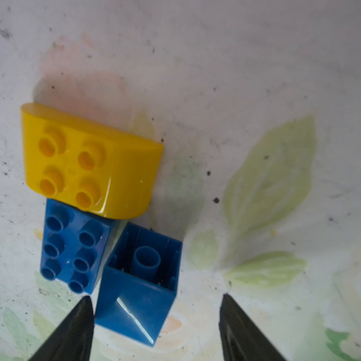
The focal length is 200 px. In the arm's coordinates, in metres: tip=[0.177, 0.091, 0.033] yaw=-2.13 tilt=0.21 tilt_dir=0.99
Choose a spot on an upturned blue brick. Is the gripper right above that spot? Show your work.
Upturned blue brick: at (139, 281)
Going straight down, the gripper lands at: (158, 302)
Offset right in the picture ≈ -0.008 m
Offset up in the picture ≈ 0.018 m
Picture right, in the arm's axes = (cos(yaw), sin(yaw)) = (cos(-2.13), sin(-2.13)) = (-0.531, -0.848)
Picture up, in the arm's axes = (-sin(yaw), cos(yaw)) = (0.848, -0.531)
Move = offset right × picture right + offset up × picture up = -0.008 × (-0.531, -0.848) + 0.018 × (0.848, -0.531) = (0.020, -0.003) m
Goal = tip + move = (0.177, 0.091) + (0.020, -0.003) = (0.197, 0.088) m
Length of the move = √(0.020² + (-0.003)²) = 0.02022 m
Lined up (within 0.02 m)? 0.02022 ≥ 0.02, so no
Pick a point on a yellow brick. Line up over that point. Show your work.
Yellow brick: at (92, 159)
Going straight down, the gripper lands at: (158, 302)
Offset right in the picture ≈ -0.028 m
Offset up in the picture ≈ 0.062 m
Picture right, in the arm's axes = (cos(yaw), sin(yaw)) = (cos(-2.13), sin(-2.13)) = (-0.531, -0.848)
Picture up, in the arm's axes = (-sin(yaw), cos(yaw)) = (0.848, -0.531)
Move = offset right × picture right + offset up × picture up = -0.028 × (-0.531, -0.848) + 0.062 × (0.848, -0.531) = (0.067, -0.009) m
Goal = tip + move = (0.177, 0.091) + (0.067, -0.009) = (0.244, 0.082) m
Length of the move = √(0.067² + (-0.009)²) = 0.068 m
Lined up before moving (within 0.02 m)? 0.068 ≥ 0.02, so no
